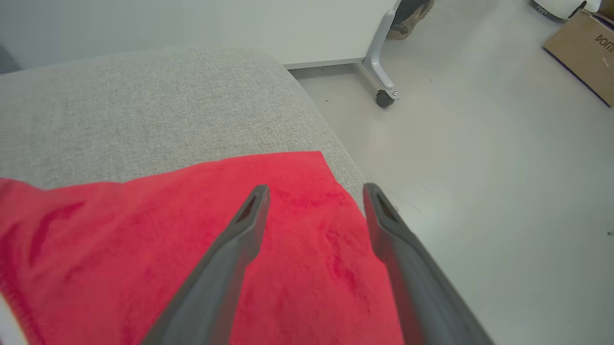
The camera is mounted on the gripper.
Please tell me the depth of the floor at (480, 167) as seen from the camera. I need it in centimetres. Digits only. 68.4
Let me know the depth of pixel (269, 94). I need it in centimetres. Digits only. 25.8
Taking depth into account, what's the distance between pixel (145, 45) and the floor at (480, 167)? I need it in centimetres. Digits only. 95.1
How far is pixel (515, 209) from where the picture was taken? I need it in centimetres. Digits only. 62.4
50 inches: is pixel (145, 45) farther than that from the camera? No.
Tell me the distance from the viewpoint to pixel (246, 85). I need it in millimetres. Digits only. 256
